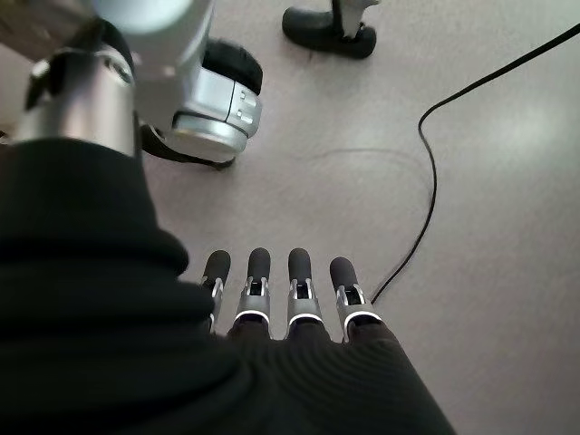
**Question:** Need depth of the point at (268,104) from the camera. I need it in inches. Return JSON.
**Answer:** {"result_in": 22.5}

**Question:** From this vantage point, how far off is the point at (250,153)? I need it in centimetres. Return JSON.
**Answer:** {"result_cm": 57.9}

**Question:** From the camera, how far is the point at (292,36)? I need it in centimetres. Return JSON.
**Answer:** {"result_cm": 55.5}

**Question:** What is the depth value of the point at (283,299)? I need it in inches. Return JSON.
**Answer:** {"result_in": 23.4}

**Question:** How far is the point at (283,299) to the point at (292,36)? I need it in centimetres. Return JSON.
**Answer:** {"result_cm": 52.4}

